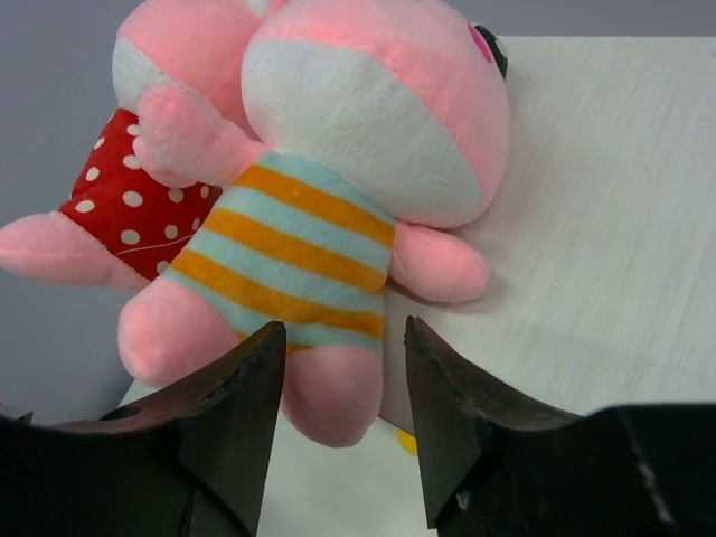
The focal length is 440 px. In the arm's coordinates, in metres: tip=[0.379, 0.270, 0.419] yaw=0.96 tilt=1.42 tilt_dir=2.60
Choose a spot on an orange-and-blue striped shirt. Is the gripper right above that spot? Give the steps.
Orange-and-blue striped shirt: pixel (292, 246)
Spot straight below the gripper: (344, 328)
Error right in the picture ≈ -0.007 m
Error up in the picture ≈ 0.020 m
Picture right, in the arm's axes = (cos(yaw), sin(yaw)) = (cos(0.96), sin(0.96)) = (0.574, 0.819)
Picture up, in the arm's axes = (-sin(yaw), cos(yaw)) = (-0.819, 0.574)
Move = error right × picture right + error up × picture up = -0.007 × (0.574, 0.819) + 0.020 × (-0.819, 0.574) = (-0.020, 0.006) m
Target = tip + move = (0.379, 0.270) + (-0.020, 0.006) = (0.359, 0.276) m
Length of the move = √((-0.020)² + 0.006²) = 0.021 m
Lined up (within 0.02 m)? 0.021 ≥ 0.02, so no
